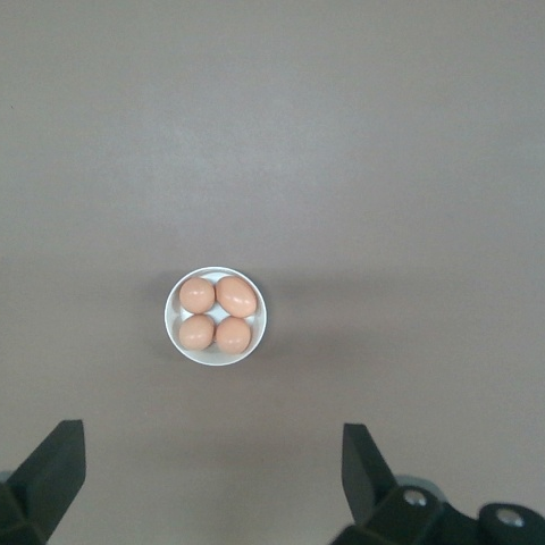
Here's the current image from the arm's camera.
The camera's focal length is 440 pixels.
> Is the fingertip distance to the brown egg located at <235, 294> shorter than 30 inches?
Yes.
> Operator question: how far should I jog the arm left/right and up/down to center on the top egg located at <196, 290>, in inches?
1.7 inches to the left; 0.0 inches up.
> What distance is the bowl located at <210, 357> from the robot's fingertips, in inches?
14.4 inches.
> would 33 inches of forward travel leave the gripper short of the top egg located at <196, 290>
No.
